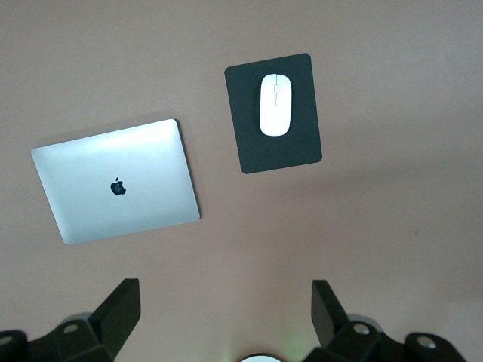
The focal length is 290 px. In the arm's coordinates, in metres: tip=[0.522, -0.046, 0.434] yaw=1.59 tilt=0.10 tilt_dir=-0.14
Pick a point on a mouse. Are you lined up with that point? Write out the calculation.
Mouse: pixel (275, 104)
Where the gripper would land: (242, 173)
Error right in the image ≈ 0.066 m
Error up in the image ≈ 0.134 m
Image right, in the arm's axes = (cos(yaw), sin(yaw)) = (cos(1.59), sin(1.59)) = (-0.019, 1.000)
Image up, in the arm's axes = (-sin(yaw), cos(yaw)) = (-1.000, -0.019)
Move = error right × image right + error up × image up = 0.066 × (-0.019, 1.000) + 0.134 × (-1.000, -0.019) = (-0.135, 0.063) m
Goal = tip + move = (0.522, -0.046) + (-0.135, 0.063) = (0.387, 0.017) m
Distance to move = √((-0.135)² + 0.063²) = 0.149 m
Lined up (within 0.02 m)? 0.149 ≥ 0.02, so no
